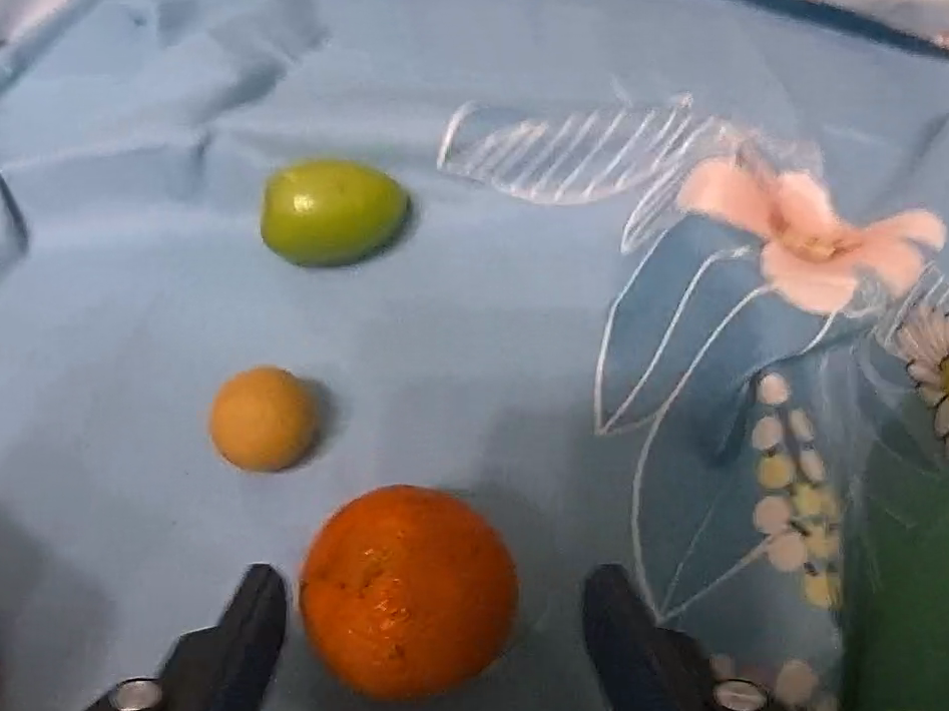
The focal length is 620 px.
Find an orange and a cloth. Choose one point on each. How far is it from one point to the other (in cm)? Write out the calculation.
Orange: at (407, 590), depth ~ 9.8 cm
Cloth: at (116, 289), depth ~ 19.1 cm
Offset in the image plane ~ 12.8 cm
Depth offset = 19.1 - 9.8 = 9.3 cm
Straight-line distance = sqrt(offset in the image plane**2 + depth offset**2) = sqrt(12.8**2 + 9.3**2) = 15.8 cm
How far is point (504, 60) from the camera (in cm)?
25.8
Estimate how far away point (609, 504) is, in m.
0.14
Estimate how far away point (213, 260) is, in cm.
19.4
